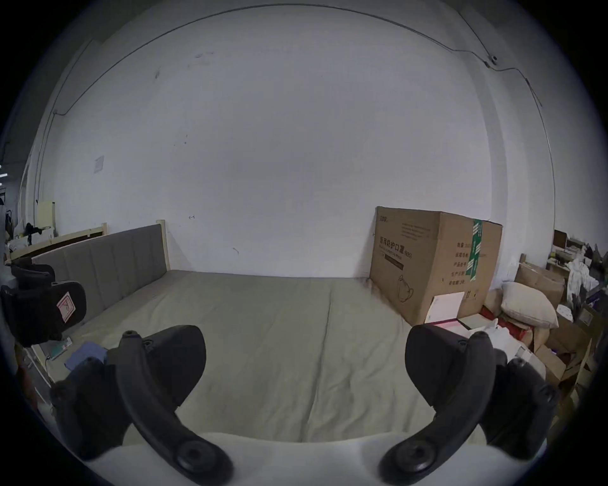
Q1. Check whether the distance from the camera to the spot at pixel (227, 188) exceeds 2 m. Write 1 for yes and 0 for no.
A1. 0

